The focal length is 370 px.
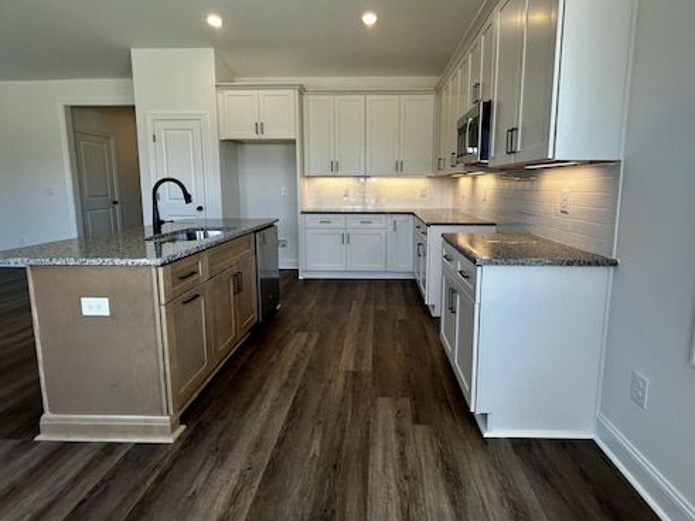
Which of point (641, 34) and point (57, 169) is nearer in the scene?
point (641, 34)

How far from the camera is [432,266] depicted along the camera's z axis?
11.1 feet

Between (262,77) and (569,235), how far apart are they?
171 inches

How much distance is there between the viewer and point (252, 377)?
2.48 metres

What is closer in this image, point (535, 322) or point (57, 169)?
point (535, 322)

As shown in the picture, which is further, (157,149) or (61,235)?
(61,235)

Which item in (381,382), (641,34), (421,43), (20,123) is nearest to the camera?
(641,34)

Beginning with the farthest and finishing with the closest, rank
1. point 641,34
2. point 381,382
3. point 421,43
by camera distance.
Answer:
point 421,43 > point 381,382 > point 641,34

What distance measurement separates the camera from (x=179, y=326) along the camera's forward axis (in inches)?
76.9

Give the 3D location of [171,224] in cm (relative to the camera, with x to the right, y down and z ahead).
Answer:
(-146, -32, 315)

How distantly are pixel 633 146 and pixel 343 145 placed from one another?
3.54 meters

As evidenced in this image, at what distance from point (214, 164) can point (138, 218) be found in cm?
345

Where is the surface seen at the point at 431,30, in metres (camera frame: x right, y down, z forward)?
(0.85, -2.34, 3.53)

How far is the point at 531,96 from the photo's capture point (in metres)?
1.75

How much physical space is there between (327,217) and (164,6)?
2.63 meters

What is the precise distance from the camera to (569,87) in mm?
1534

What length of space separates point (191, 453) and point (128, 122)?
6468mm

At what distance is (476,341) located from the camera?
5.84 ft

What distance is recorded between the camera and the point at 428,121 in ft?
14.8

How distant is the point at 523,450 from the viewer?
1.75 m

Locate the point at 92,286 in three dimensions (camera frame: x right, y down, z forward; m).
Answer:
(-1.18, 0.11, 1.80)

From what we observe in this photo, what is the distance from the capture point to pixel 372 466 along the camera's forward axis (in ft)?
5.55

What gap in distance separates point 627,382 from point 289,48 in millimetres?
4263
